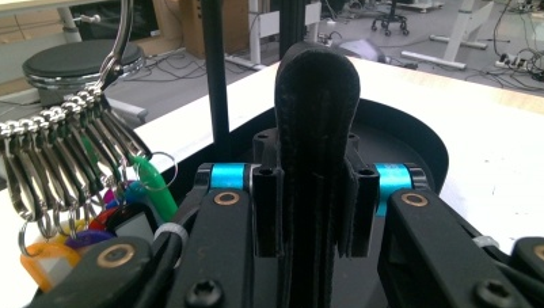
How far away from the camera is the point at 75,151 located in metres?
0.114

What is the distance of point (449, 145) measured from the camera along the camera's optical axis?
0.277 metres

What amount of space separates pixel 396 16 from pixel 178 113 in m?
3.423

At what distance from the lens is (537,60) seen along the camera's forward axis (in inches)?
86.25

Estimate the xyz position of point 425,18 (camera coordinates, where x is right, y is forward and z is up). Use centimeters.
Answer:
(193.3, 363.3, 171.1)

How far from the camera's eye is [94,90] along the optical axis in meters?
0.114

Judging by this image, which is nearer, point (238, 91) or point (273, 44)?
point (238, 91)

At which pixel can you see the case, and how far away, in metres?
[316, 125], 0.079 metres

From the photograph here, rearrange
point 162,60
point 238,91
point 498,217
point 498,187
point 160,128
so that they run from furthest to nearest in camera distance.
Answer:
point 162,60, point 238,91, point 160,128, point 498,187, point 498,217

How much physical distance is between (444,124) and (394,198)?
0.287 m

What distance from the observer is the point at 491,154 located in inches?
10.47

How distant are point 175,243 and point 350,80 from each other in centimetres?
5.7

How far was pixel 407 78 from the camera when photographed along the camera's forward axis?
45.4cm

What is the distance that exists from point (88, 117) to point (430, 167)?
0.788 ft

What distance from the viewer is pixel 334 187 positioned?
84 mm

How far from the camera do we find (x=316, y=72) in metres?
0.074

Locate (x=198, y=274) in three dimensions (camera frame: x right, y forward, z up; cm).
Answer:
(-1.2, 4.9, -2.0)

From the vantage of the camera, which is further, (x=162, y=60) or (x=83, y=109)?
(x=162, y=60)
